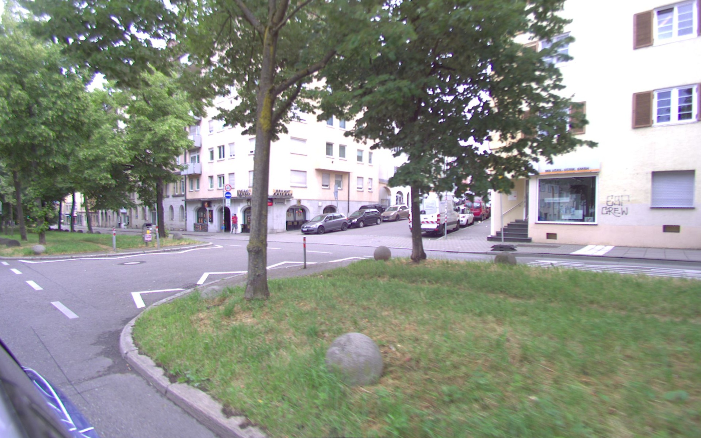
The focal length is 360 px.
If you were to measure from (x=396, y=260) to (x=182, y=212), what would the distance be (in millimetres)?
40717

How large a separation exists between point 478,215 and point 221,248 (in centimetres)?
2435

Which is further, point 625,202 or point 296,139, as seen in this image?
point 296,139

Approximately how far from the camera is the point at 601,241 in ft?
48.6

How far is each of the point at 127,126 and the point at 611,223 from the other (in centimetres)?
2291

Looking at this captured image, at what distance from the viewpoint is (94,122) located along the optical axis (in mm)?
17653

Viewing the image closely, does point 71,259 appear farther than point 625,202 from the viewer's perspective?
No

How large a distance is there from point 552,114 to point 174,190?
1763 inches

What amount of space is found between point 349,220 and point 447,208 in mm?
10213

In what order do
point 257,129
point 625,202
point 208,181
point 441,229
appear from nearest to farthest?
point 257,129 → point 625,202 → point 441,229 → point 208,181

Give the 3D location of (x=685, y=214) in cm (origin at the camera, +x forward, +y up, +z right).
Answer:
(1317, 13, 1230)

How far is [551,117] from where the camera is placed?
20.3ft

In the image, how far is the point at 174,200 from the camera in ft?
143

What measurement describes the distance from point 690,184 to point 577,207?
12.2ft

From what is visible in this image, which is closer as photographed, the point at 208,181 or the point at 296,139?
the point at 296,139

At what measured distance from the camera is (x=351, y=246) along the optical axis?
14036mm

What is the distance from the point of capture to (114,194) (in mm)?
17535

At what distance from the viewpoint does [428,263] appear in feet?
22.2

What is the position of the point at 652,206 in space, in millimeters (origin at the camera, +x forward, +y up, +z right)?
(13783, 415, 11624)

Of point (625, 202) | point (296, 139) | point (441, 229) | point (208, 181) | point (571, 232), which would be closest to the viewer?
point (625, 202)

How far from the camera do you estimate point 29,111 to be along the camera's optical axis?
15.0 m

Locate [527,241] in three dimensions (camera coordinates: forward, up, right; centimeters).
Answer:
(1642, -102, 822)

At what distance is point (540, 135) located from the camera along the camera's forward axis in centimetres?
651
